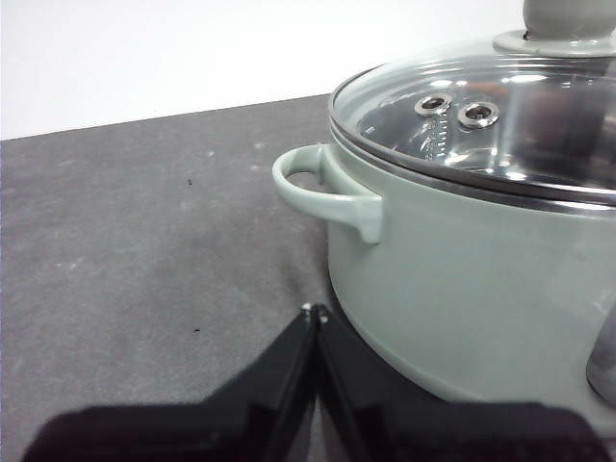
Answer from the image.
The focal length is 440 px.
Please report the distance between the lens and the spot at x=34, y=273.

Around 376 mm.

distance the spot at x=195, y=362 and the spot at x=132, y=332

Straight line: 60 mm.

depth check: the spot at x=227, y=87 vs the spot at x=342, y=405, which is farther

The spot at x=227, y=87 sits farther back.

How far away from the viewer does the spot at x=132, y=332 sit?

310 mm, roughly.

